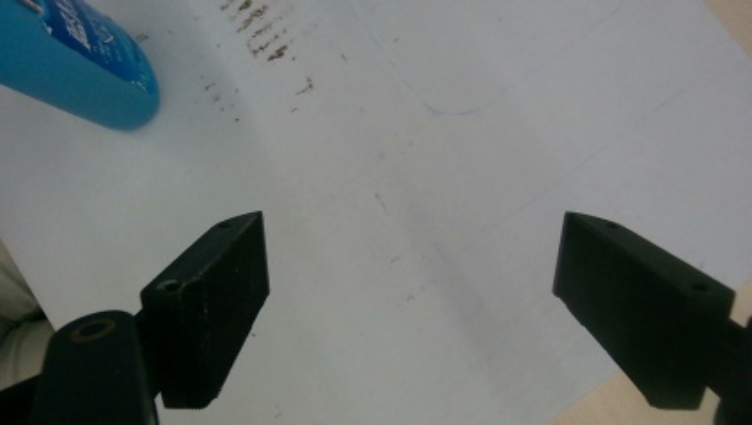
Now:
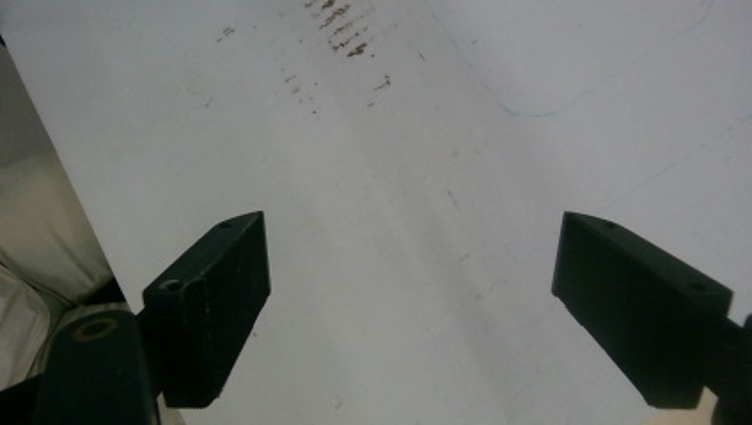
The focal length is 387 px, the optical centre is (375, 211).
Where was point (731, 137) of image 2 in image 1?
[646, 126]
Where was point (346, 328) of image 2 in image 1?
[281, 338]
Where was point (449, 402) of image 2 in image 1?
[386, 404]
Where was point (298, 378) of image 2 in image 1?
[236, 391]
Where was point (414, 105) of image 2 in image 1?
[338, 108]
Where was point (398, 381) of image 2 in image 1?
[335, 387]
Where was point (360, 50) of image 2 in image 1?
[281, 53]
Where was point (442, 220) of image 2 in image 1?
[371, 224]
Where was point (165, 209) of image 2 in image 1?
[88, 229]
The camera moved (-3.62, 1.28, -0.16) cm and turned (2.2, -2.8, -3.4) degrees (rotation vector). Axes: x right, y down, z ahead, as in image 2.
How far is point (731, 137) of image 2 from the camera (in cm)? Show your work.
In image 1: (646, 126)
Lens distortion: small
With the camera's turn undone = (646, 126) rotated by (-2.2, 2.8, 3.4) degrees = (677, 156)
Disparity in x = 677 − 731 = -54 px
Pixels from centre = 677 − 375 = 302 px
Depth = (focal length × move right − pixels from centre × move ahead) / disparity = (387 × (-3.62) − 302 × (-0.16)) / (-54) = (-1400.94 − (-48.32)) / (-54) = -1352.62 / (-54) = 25.0 cm
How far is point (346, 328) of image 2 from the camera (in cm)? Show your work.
In image 1: (281, 338)
Lens distortion: small
With the camera's turn undone = (281, 338) rotated by (-2.2, 2.8, 3.4) degrees = (292, 348)
Disparity in x = 292 − 346 = -54 px
Pixels from centre = 292 − 375 = -83 px
Depth = (focal length × move right − pixels from centre × move ahead) / disparity = (387 × (-3.62) − (-83) × (-0.16)) / (-54) = (-1400.94 − 13.28) / (-54) = -1414.22 / (-54) = 26.2 cm
